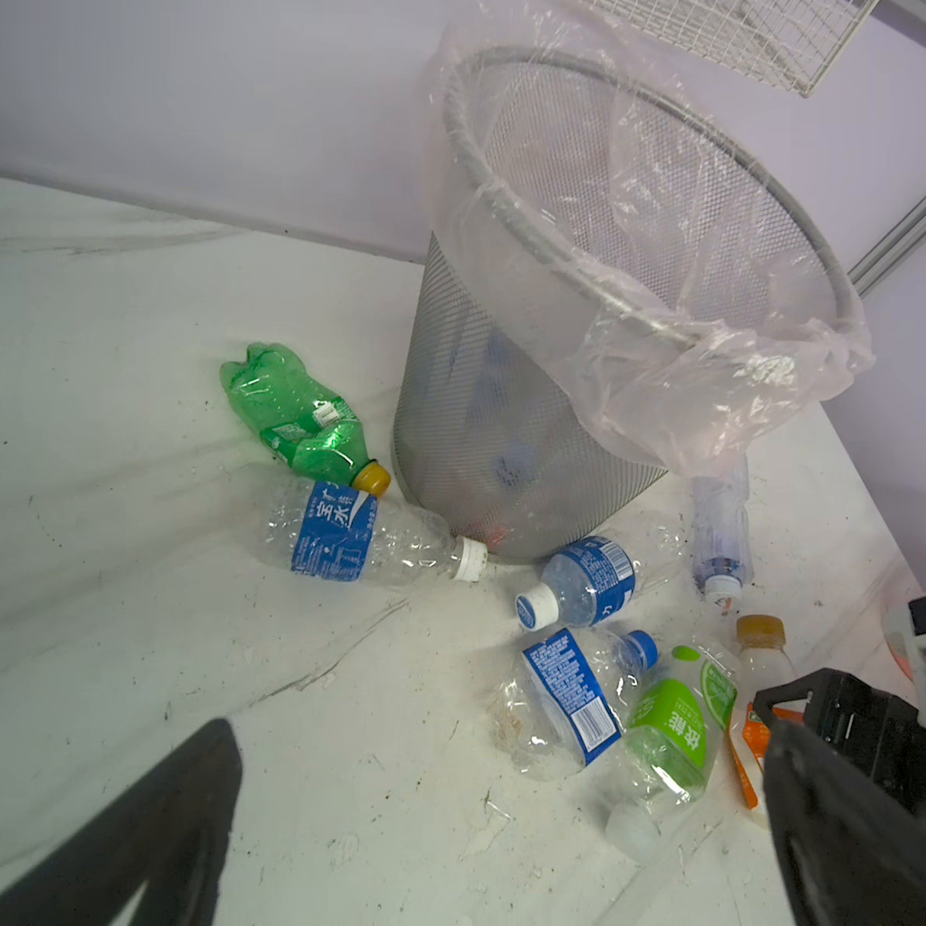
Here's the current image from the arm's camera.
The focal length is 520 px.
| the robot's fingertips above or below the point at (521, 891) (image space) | above |
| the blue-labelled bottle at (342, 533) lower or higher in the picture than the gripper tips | higher |
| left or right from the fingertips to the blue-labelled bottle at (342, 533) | left |
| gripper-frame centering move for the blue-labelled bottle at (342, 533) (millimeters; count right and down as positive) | (-109, 117) |
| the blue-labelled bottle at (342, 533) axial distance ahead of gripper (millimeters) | 237 |
